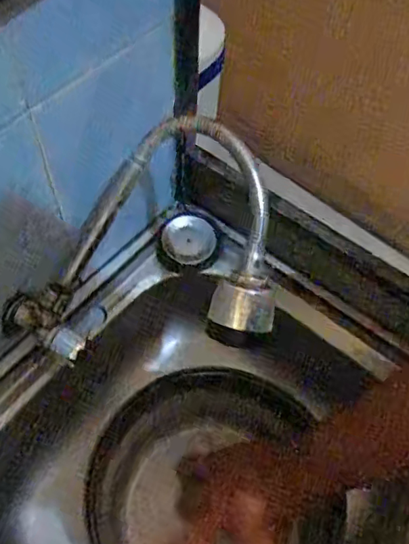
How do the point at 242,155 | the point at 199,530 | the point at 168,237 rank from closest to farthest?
the point at 242,155, the point at 199,530, the point at 168,237

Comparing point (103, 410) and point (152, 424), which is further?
point (103, 410)

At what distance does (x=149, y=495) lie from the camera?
1.865 feet

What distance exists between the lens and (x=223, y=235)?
644mm

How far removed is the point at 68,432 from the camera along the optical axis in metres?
0.654

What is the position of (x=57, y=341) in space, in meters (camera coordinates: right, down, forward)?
(-0.138, 0.065, 0.510)

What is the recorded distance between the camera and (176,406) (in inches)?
23.13

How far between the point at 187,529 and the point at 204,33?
0.596 m

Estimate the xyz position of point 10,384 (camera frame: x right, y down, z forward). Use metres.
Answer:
(-0.190, 0.110, 0.536)

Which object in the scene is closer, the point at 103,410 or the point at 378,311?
the point at 378,311

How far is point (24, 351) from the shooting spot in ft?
1.772

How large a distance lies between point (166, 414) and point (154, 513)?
95 mm

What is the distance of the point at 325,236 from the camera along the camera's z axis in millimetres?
558

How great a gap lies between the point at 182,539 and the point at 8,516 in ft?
0.611

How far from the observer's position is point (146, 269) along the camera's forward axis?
632 mm

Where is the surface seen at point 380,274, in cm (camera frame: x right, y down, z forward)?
(17.5, 0.2, 54.6)

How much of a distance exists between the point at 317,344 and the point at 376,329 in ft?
0.207

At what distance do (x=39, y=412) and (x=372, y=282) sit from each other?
1.326ft

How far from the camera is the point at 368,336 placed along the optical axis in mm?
585

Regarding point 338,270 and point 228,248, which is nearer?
point 338,270

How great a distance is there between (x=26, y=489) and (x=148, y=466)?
0.488ft

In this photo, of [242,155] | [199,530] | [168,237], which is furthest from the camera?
[168,237]

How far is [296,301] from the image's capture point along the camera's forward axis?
60.5 centimetres
